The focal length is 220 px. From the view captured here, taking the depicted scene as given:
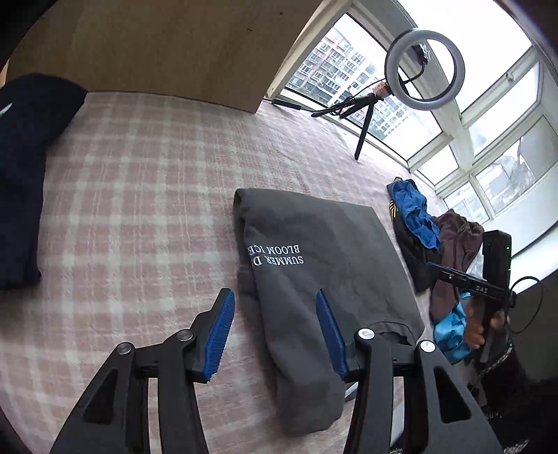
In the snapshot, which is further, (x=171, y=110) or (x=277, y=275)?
(x=171, y=110)

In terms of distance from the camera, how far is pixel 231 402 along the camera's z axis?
0.421 ft

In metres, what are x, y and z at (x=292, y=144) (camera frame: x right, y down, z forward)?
(0.031, -0.162, 0.358)

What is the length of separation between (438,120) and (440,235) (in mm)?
600

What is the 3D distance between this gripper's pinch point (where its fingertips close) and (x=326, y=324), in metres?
0.048

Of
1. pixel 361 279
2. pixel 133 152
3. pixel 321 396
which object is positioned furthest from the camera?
pixel 361 279

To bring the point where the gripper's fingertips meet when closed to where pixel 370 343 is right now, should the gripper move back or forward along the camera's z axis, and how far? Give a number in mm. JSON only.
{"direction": "back", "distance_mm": 65}

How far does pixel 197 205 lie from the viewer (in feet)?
0.657

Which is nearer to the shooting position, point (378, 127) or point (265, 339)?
point (265, 339)

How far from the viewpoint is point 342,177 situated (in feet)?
1.294

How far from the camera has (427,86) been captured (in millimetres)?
425

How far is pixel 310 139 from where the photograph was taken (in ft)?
1.334

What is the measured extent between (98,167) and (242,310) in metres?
0.204

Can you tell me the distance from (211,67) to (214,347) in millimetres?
364

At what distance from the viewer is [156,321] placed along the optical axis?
133 mm

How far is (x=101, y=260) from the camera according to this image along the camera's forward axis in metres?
0.128

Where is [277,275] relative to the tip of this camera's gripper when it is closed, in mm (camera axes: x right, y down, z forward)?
(2, 0, 55)

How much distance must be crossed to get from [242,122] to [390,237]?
0.351m

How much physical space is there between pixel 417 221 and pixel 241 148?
1.394ft

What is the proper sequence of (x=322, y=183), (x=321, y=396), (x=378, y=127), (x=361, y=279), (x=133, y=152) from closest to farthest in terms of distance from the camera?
(x=321, y=396), (x=133, y=152), (x=361, y=279), (x=322, y=183), (x=378, y=127)

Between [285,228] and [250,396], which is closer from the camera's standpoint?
[250,396]

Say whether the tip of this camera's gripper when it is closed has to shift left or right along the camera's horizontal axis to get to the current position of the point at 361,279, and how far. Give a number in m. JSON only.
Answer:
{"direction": "right", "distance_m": 0.106}

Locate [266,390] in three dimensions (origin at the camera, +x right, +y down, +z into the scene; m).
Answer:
(-0.007, 0.131, 0.147)

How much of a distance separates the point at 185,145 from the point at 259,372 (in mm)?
256

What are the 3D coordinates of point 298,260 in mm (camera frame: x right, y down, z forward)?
(22, 24, 206)

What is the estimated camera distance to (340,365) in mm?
64

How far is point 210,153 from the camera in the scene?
0.799 ft
